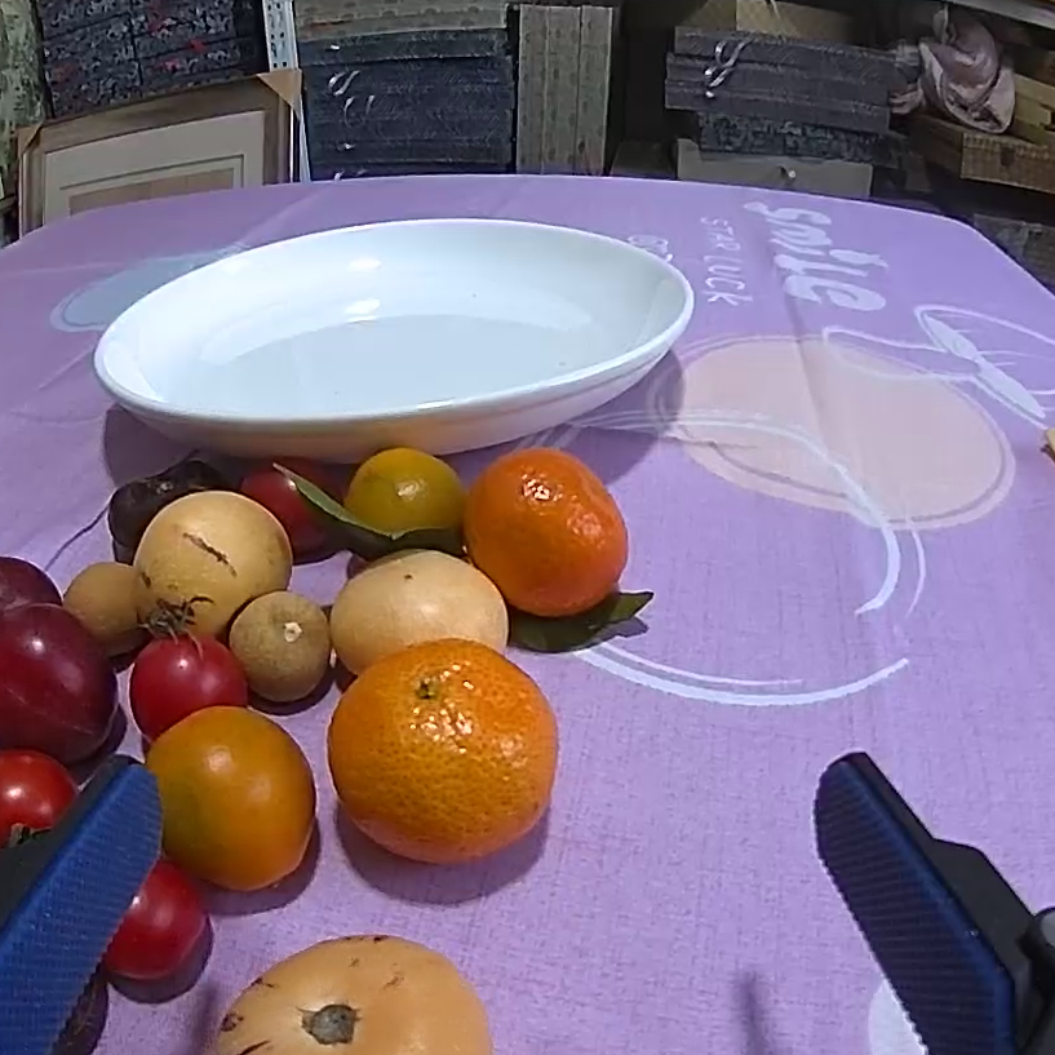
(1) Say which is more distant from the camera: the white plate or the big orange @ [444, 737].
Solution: the white plate
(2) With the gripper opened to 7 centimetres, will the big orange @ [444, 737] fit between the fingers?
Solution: yes
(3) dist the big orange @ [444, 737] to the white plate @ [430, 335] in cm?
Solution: 25.9 centimetres
